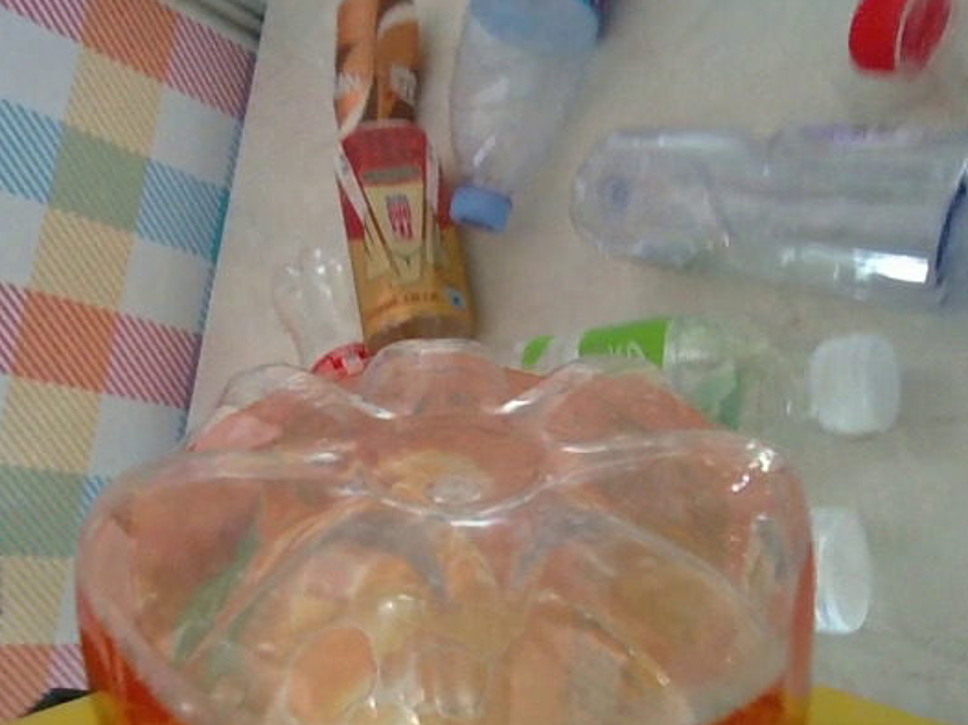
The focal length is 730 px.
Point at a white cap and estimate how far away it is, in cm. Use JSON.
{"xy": [852, 376], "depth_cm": 22.4}
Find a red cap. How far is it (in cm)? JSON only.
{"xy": [902, 17], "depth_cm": 23.2}
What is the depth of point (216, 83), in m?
0.834
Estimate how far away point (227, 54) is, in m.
0.843
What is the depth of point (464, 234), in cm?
45.4
